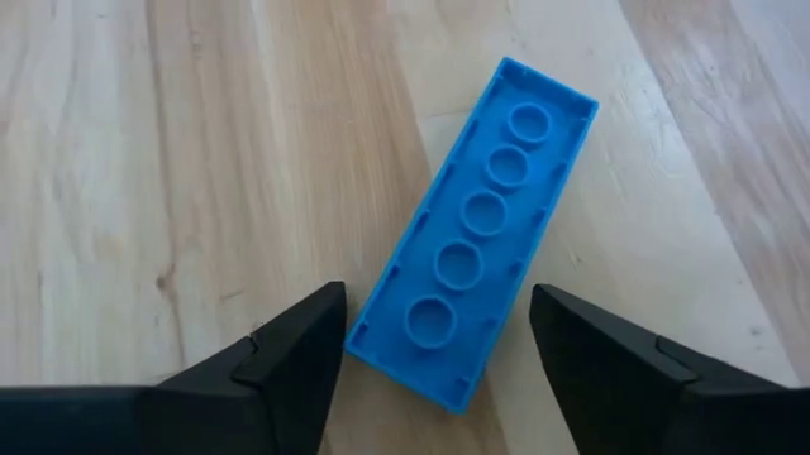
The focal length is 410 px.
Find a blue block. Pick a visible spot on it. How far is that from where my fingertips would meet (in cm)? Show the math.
Where the fingertips would meet: at (445, 302), depth ≈ 11.0 cm
Blue block: at (428, 324), depth ≈ 9.1 cm
Ahead = object depth - fingertip depth = 9.1 - 11.0 = -1.9 cm
Right of the fingertips ≈ -0.6 cm
Down from the fingertips ≈ 0.1 cm
Distance = sqrt(ahead^2 + right^2 + down^2) = sqrt((-1.9)^2 + (-0.6)^2 + 0.1^2) = 2.0 cm
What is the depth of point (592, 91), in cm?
12.7
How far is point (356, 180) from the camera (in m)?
0.11
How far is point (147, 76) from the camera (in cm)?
11.1
